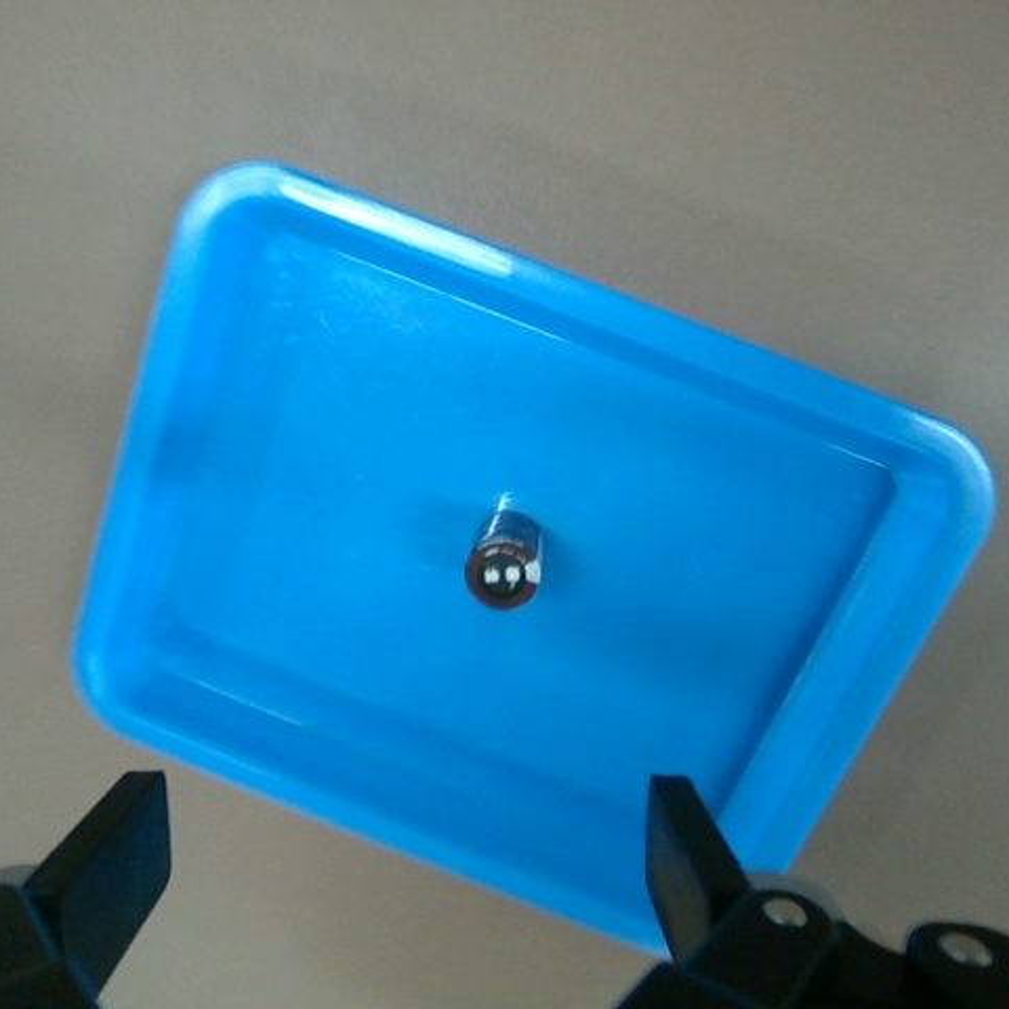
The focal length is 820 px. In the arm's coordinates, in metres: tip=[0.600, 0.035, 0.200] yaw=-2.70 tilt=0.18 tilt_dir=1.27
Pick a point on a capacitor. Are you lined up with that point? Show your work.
Capacitor: at (505, 566)
Where the gripper would land: (481, 584)
Error right in the picture ≈ 0.009 m
Error up in the picture ≈ 0.008 m
Picture right, in the arm's axes = (cos(yaw), sin(yaw)) = (cos(-2.70), sin(-2.70)) = (-0.904, -0.427)
Picture up, in the arm's axes = (-sin(yaw), cos(yaw)) = (0.427, -0.904)
Move = error right * picture right + error up * picture up = 0.009 * (-0.904, -0.427) + 0.008 * (0.427, -0.904) = (-0.005, -0.011) m
New position = tip + move = (0.600, 0.035) + (-0.005, -0.011) = (0.595, 0.024) m
Length of the move = sqrt((-0.005)^2 + (-0.011)^2) = 0.012 m
Lined up (within 0.02 m)? 0.012 < 0.02, so yes
